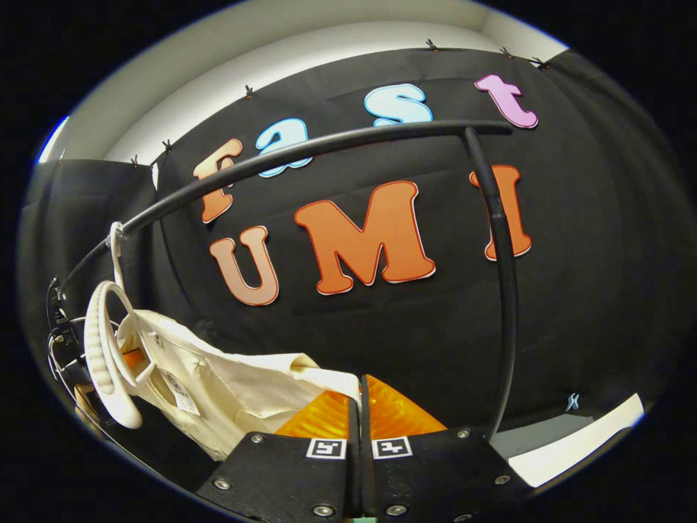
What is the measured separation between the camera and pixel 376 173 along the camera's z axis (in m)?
0.638

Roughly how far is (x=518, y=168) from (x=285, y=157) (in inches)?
28.21

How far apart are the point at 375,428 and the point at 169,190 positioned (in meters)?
1.357

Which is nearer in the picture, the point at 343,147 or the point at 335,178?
the point at 343,147

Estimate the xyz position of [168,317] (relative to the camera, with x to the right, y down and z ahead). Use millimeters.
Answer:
(-831, 282, 802)

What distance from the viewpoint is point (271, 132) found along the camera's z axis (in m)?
0.702

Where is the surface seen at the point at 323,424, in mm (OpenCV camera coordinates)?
(-14, 95, 91)

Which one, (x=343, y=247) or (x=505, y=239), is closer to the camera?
(x=505, y=239)

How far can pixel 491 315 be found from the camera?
642 mm

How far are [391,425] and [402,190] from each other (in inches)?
25.29

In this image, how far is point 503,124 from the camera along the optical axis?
0.560 ft

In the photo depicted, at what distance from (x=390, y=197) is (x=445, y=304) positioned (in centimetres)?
40.8

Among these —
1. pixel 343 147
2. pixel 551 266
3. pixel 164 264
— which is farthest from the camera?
pixel 164 264

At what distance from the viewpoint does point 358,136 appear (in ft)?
0.575

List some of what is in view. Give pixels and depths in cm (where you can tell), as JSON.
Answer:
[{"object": "hanger", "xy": [102, 356]}, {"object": "rail", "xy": [323, 145], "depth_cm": 17.8}, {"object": "shirt", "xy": [229, 385]}]

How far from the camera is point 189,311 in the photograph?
89.1 centimetres

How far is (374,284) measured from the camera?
2.329ft

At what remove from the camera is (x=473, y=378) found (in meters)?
0.702
